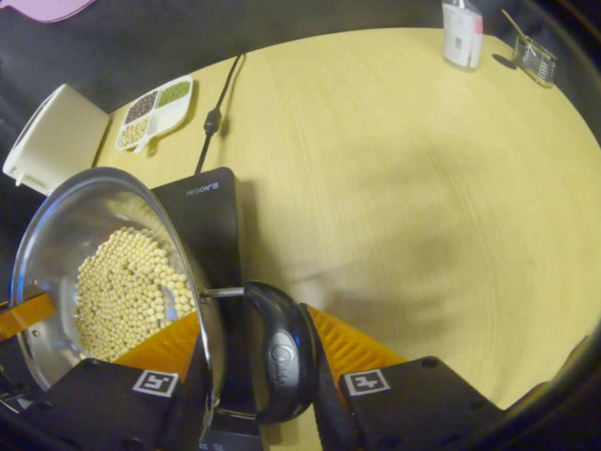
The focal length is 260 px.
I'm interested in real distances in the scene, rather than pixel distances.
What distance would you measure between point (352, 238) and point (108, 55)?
437 mm

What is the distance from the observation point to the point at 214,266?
0.169 m

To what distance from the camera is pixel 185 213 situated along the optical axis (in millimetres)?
191

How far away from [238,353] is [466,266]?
0.591ft

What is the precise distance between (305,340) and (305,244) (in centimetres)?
11.5

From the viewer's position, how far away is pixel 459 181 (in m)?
0.192

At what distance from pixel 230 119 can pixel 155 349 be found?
297mm

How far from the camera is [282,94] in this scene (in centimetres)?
28.0

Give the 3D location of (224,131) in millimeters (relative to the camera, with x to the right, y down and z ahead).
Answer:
(-90, -130, 276)

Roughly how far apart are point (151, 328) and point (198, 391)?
5.24 inches

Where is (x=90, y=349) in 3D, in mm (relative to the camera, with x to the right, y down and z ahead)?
(-214, 161, 163)

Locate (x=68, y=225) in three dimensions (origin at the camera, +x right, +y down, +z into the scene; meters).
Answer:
(-0.232, 0.005, 0.172)

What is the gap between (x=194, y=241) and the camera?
0.179 m

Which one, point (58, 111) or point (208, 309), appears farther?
point (58, 111)

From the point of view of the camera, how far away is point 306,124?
252 millimetres

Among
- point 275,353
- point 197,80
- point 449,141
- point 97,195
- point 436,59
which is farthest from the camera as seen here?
point 197,80

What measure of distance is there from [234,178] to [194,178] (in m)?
0.041

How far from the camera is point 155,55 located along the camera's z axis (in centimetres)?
24.3

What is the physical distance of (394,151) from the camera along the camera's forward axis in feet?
0.714

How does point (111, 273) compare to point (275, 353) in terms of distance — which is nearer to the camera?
point (275, 353)

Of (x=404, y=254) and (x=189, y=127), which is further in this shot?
(x=189, y=127)

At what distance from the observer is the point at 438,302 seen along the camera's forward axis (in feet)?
0.534

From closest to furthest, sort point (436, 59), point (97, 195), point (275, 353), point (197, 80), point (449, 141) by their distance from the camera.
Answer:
1. point (275, 353)
2. point (97, 195)
3. point (449, 141)
4. point (436, 59)
5. point (197, 80)
